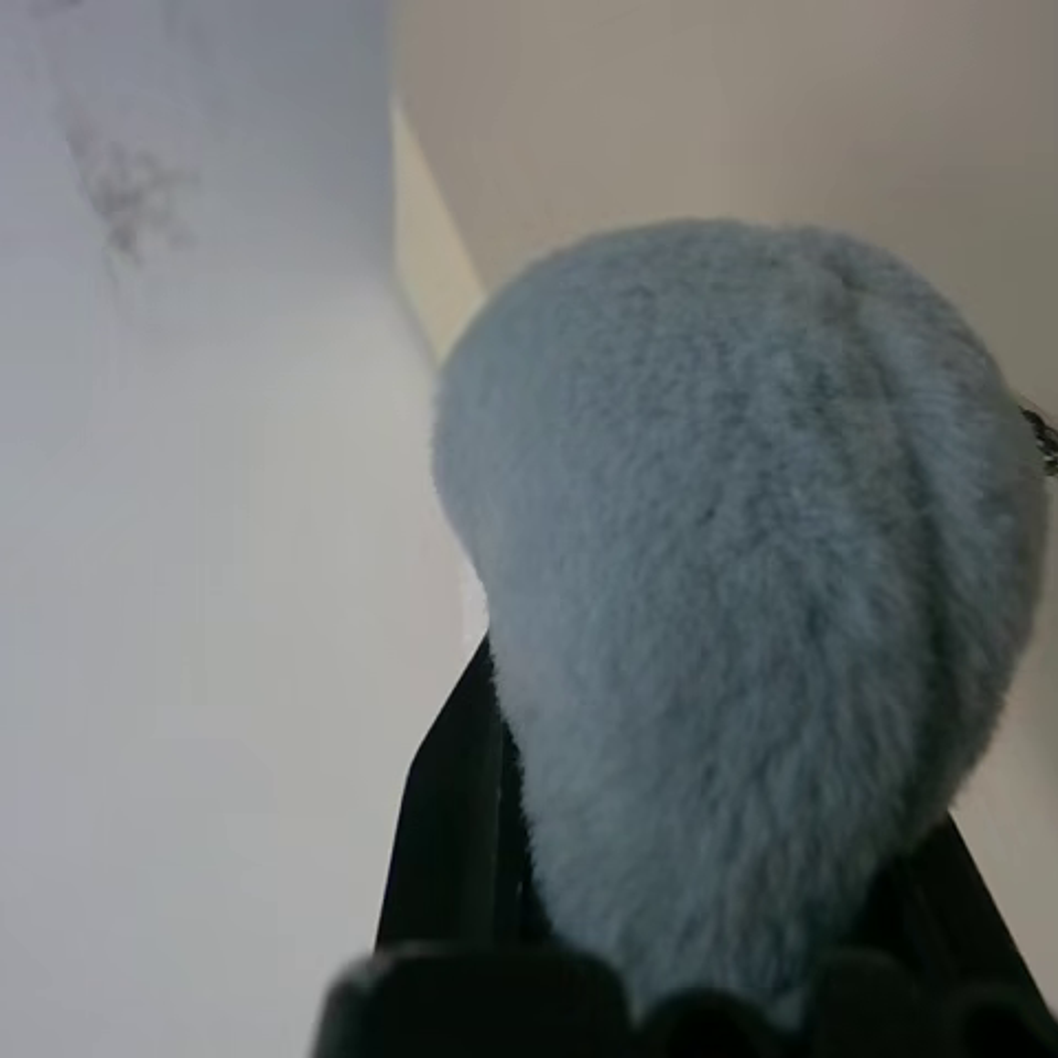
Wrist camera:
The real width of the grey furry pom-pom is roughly 4.3 cm.
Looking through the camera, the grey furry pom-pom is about 5.7 cm away.
